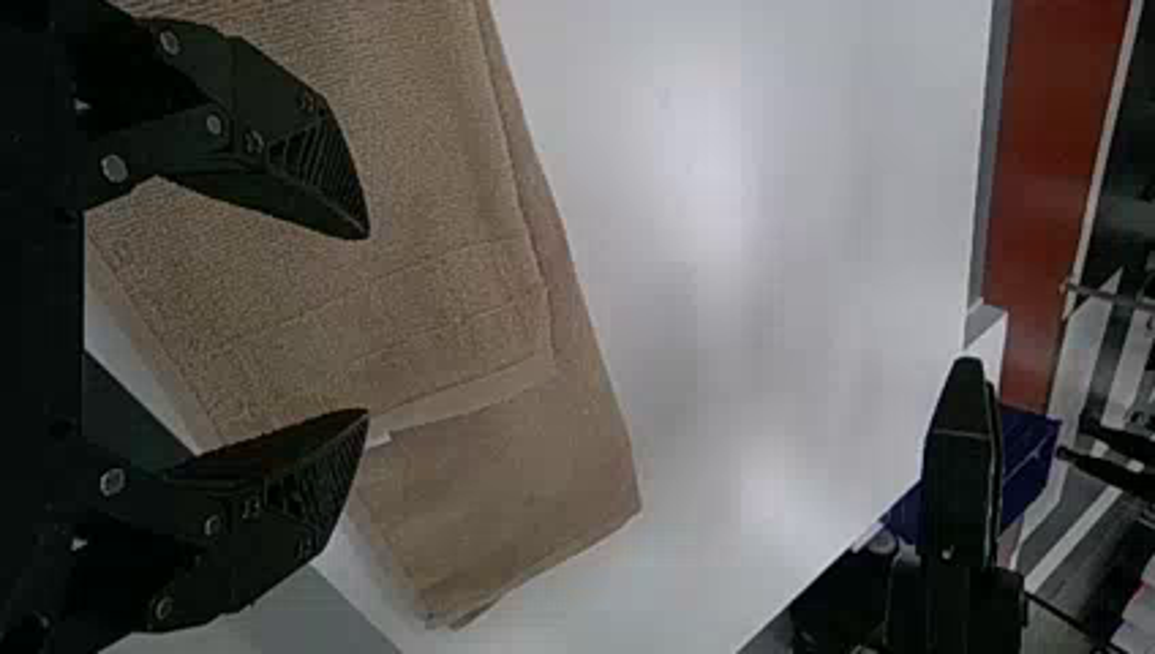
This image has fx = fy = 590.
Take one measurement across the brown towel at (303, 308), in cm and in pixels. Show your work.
Actual span ≈ 18.7 cm
Edges: (154, 359), (560, 223)
Apparent span = √((560 - 154)² + (359 - 223)²) = 428 px
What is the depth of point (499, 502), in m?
0.353
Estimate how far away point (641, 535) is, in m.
0.453
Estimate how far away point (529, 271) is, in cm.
29.7
